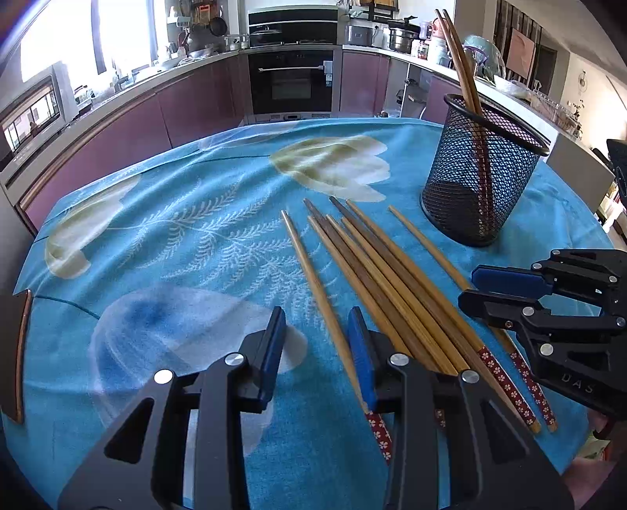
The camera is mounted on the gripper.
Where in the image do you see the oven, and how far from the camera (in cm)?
(292,82), 178.5 centimeters

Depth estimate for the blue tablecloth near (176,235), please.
It's 16.5 centimeters away.

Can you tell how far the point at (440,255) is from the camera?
15.7 centimeters from the camera.

